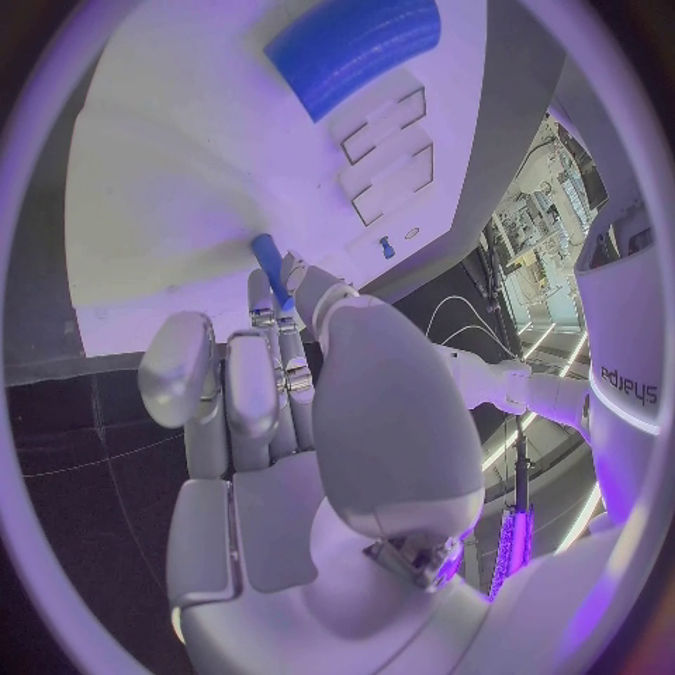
the small blue peg @ [270, 266] distance to camera (millimeters)	129
est. distance the small blue peg @ [270, 266] to the spot at pixel [193, 239] (millimeters)	59
the spot at pixel [297, 183]-the spot at pixel [215, 258] closer to camera	spot at pixel [297, 183]
the spot at pixel [274, 196] depth (from camera) (millimeters)	114
depth at the spot at pixel [470, 291] (millimeters)	626
